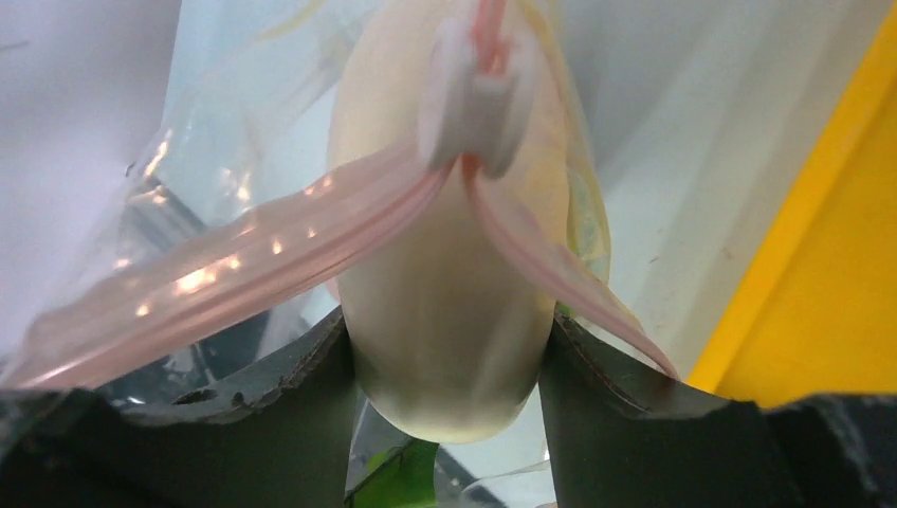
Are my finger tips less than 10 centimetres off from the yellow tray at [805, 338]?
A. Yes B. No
B.
